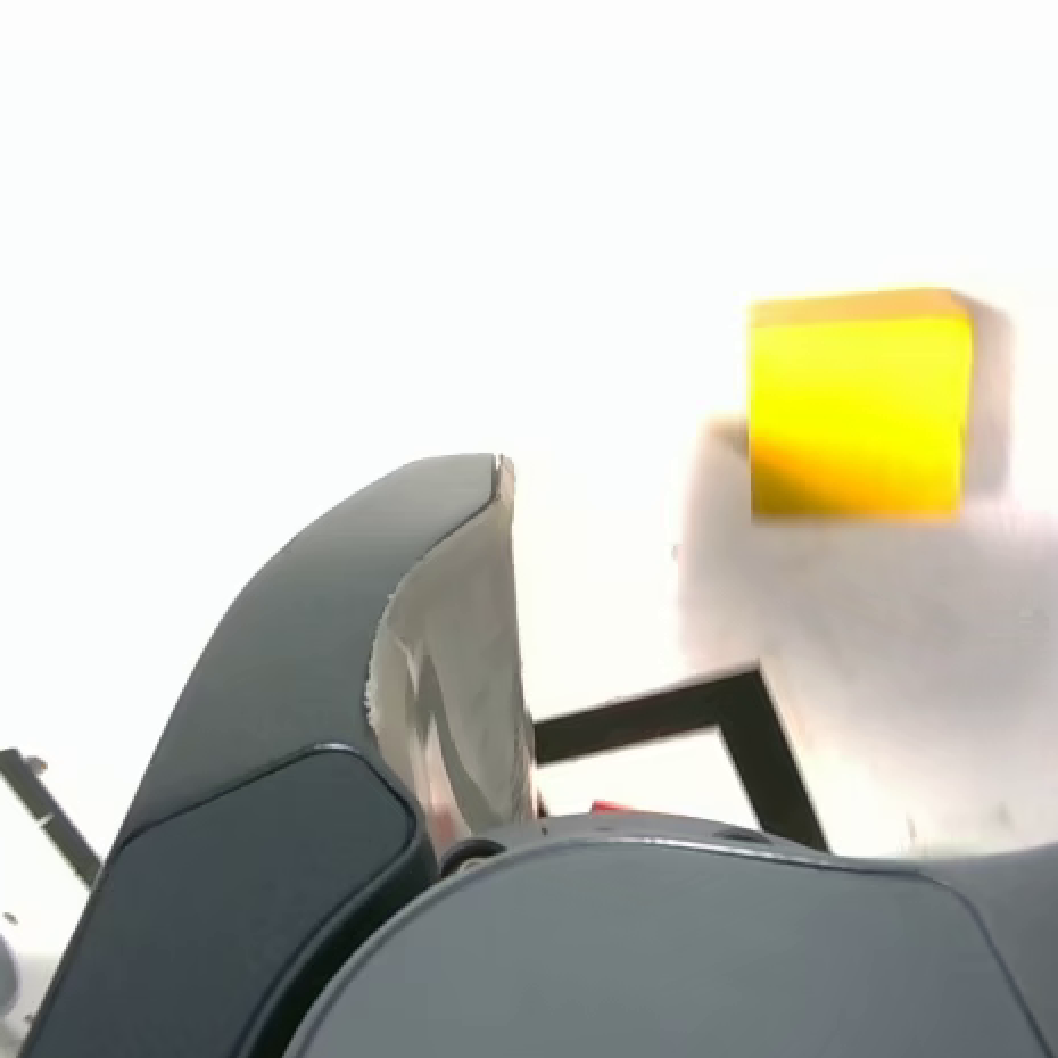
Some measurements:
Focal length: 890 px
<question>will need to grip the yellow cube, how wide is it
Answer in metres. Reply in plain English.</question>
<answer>Maybe 0.044 metres.</answer>
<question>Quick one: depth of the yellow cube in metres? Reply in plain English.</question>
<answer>0.183 metres.</answer>
